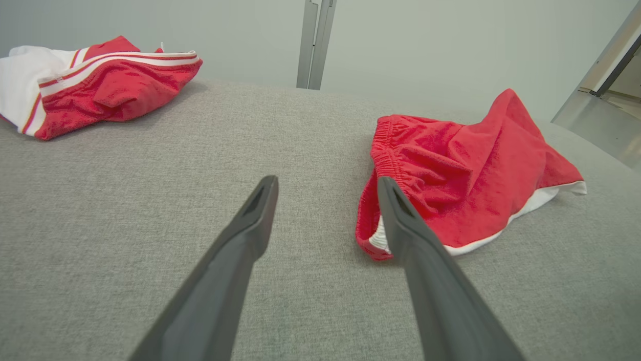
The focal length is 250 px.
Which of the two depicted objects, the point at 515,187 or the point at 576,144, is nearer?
the point at 515,187

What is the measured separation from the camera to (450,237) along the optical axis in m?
0.20

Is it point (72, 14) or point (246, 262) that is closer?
point (246, 262)

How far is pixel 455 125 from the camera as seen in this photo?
0.27m

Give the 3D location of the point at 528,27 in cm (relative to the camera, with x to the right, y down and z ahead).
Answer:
(62.1, -45.7, 70.1)

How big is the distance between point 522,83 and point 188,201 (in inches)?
42.33

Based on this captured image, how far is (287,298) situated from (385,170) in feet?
0.37

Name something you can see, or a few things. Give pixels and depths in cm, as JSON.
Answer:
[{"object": "garment", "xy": [463, 168], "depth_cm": 19.8}]

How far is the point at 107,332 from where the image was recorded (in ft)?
0.43

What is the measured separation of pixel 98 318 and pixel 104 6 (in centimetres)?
73.7

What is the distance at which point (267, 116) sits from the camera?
31.5 centimetres

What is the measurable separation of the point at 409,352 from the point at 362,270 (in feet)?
0.18

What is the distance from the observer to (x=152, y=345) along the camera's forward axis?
0.166ft

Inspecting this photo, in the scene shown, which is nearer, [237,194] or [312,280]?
[312,280]

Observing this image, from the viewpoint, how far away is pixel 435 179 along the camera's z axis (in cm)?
20.3

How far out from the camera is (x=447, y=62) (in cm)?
74.3

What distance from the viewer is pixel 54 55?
26.5cm

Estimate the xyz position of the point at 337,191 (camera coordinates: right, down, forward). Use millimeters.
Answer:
(16, 10, 236)
